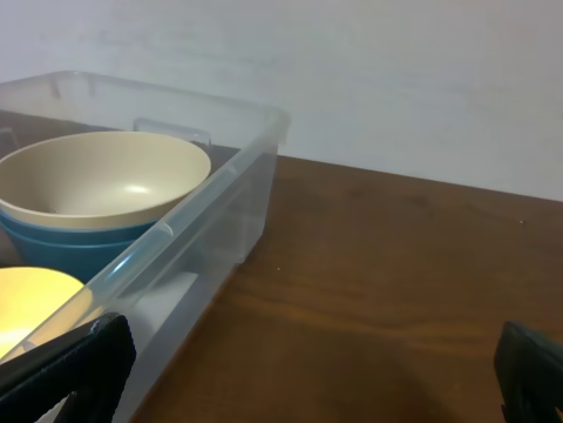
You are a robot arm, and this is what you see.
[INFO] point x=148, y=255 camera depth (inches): 7.5
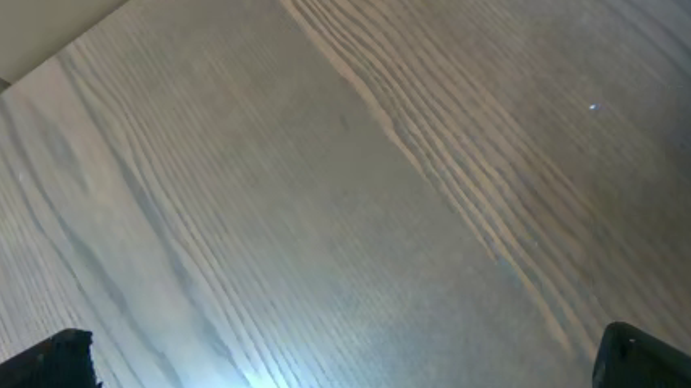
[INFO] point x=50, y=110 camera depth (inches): 17.7
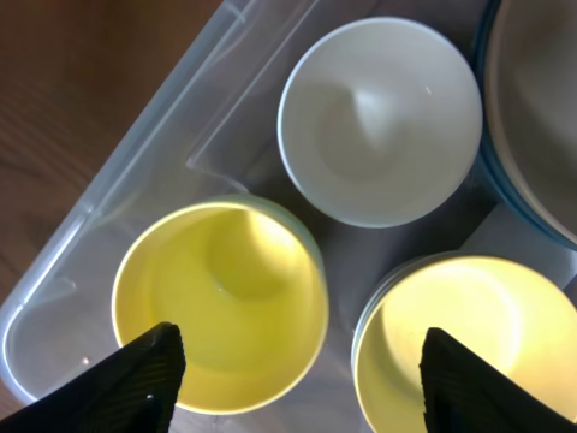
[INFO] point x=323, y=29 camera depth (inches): 9.7
